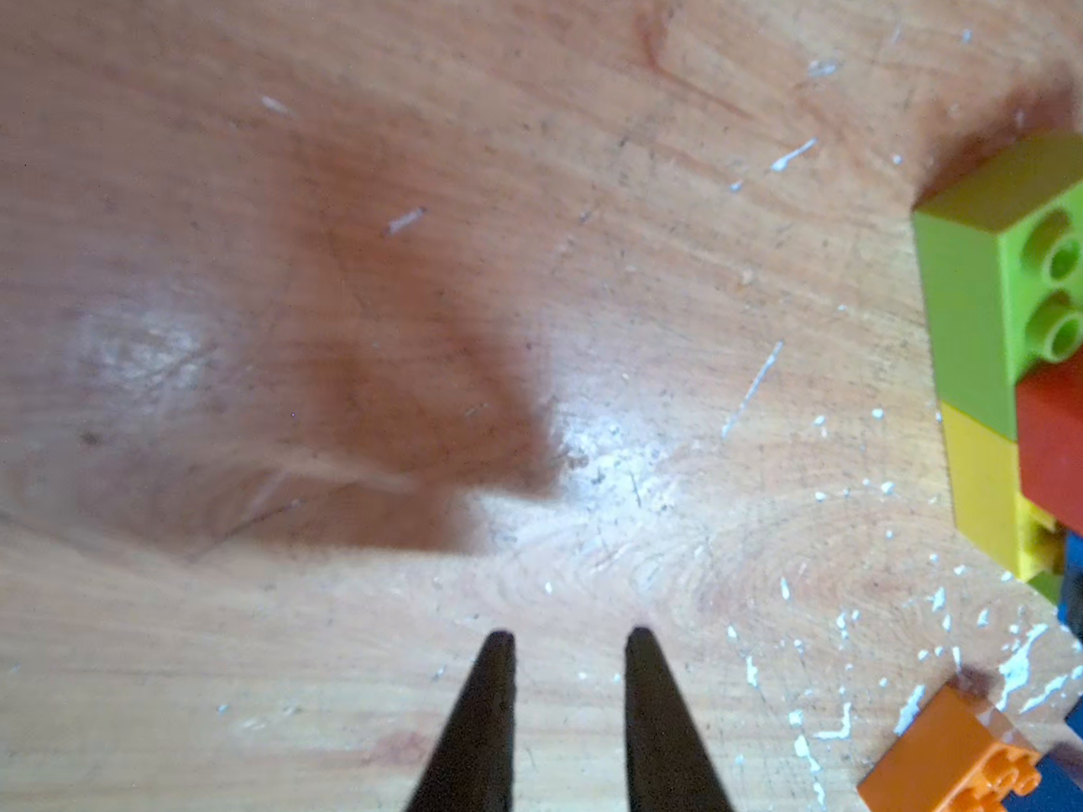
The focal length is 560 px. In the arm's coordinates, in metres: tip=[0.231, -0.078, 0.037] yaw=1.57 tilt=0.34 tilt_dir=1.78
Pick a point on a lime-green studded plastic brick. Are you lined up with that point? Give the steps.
Lime-green studded plastic brick: pixel (1033, 266)
Where the gripper would land: (530, 560)
Error right in the picture ≈ 0.090 m
Error up in the picture ≈ 0.055 m
Picture right, in the arm's axes = (cos(yaw), sin(yaw)) = (cos(1.57), sin(1.57)) = (0.001, 1.000)
Picture up, in the arm's axes = (-sin(yaw), cos(yaw)) = (-1.000, 0.001)
Move = error right · picture right + error up · picture up = 0.090 · (0.001, 1.000) + 0.055 · (-1.000, 0.001) = (-0.055, 0.090) m
Target = tip + move = (0.231, -0.078) + (-0.055, 0.090) = (0.176, 0.012) m
Length of the move = √((-0.055)² + 0.090²) = 0.105 m
Lined up (within 0.02 m)? 0.105 ≥ 0.02, so no
